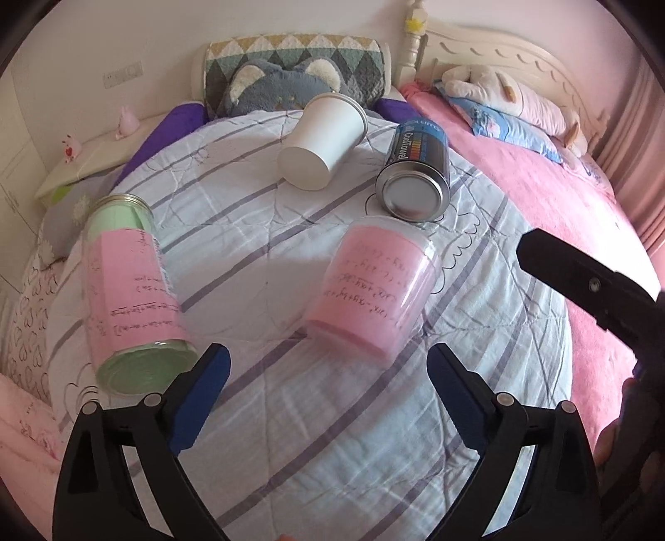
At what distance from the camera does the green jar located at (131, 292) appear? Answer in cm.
10.7 centimeters.

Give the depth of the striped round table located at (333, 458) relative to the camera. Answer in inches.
4.8 inches.

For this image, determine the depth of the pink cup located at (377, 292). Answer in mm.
120 millimeters.

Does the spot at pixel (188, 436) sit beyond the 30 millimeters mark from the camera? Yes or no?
Yes.

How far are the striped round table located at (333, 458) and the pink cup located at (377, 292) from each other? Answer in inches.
4.0 inches.

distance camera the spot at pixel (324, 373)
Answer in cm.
15.0 centimeters.

